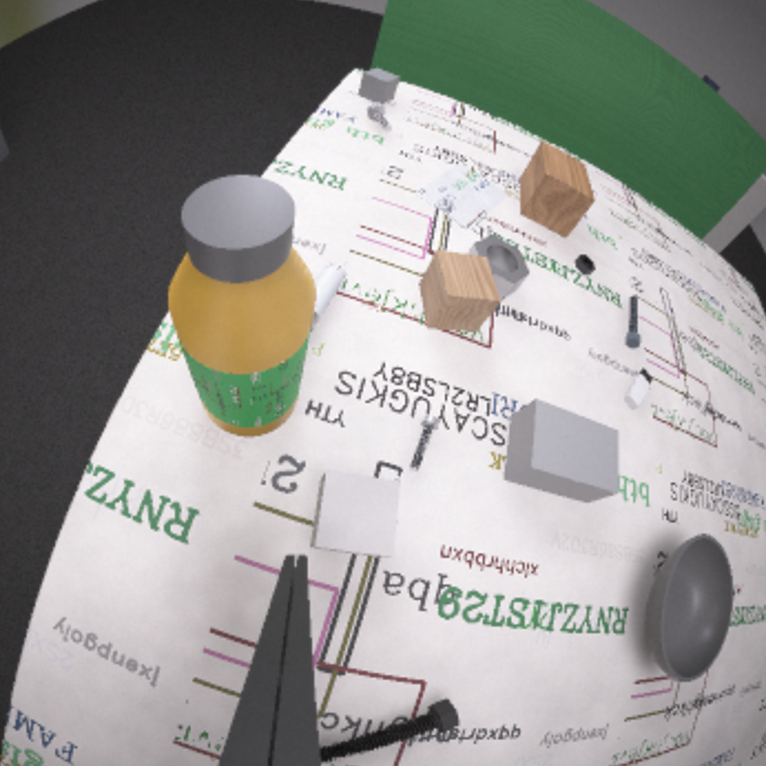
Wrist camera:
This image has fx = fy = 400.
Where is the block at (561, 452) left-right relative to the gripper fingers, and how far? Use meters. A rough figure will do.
right: 0.13
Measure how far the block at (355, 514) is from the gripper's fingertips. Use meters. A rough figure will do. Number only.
0.06
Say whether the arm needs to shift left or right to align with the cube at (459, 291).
right
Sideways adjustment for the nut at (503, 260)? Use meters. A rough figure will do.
right: 0.13
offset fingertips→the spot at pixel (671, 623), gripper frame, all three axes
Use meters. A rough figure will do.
right: 0.23, then down: 0.13, then forward: 0.02
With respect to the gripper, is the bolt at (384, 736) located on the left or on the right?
right
